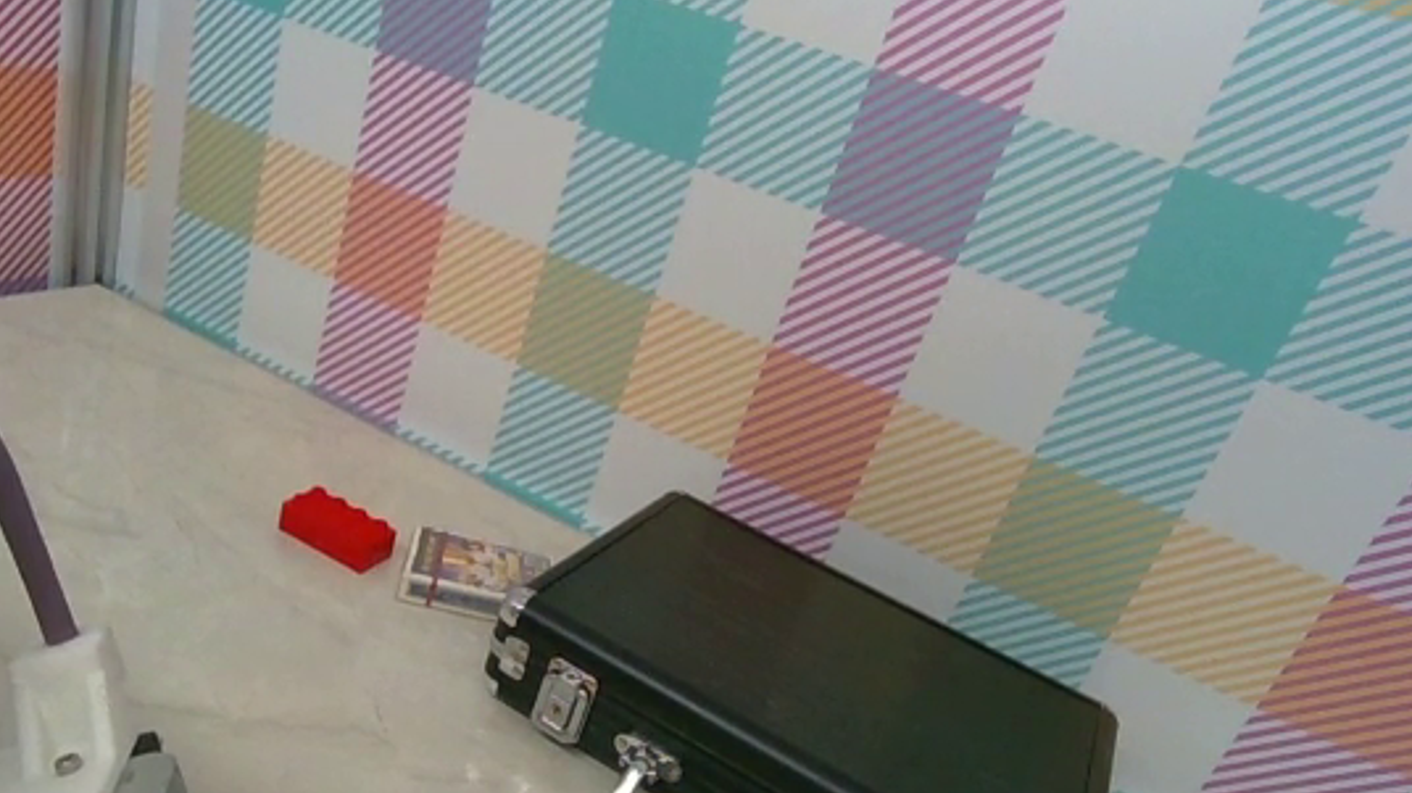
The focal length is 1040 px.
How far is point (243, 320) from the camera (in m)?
0.875
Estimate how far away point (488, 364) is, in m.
0.777
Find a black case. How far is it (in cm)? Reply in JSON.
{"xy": [889, 762], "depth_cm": 47.7}
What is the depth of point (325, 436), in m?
0.757
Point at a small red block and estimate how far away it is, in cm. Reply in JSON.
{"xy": [322, 520], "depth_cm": 61.6}
